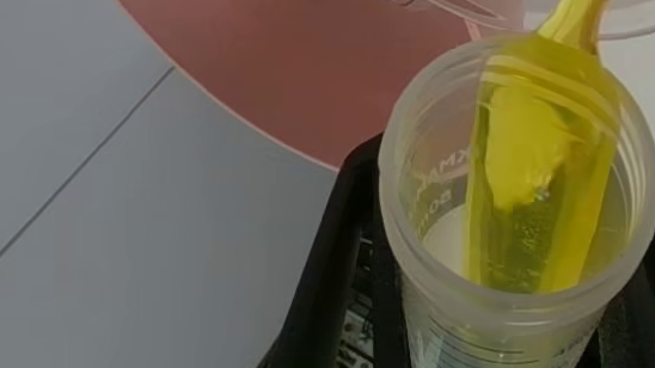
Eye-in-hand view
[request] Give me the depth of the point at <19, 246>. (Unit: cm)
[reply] 41.0 cm
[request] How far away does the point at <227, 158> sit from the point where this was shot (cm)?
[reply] 54.7 cm
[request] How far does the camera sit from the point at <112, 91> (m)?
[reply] 0.414 m
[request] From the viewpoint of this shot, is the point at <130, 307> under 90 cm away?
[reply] yes
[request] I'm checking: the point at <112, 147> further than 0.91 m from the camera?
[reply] no
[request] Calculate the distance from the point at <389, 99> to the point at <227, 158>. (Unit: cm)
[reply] 28.7 cm
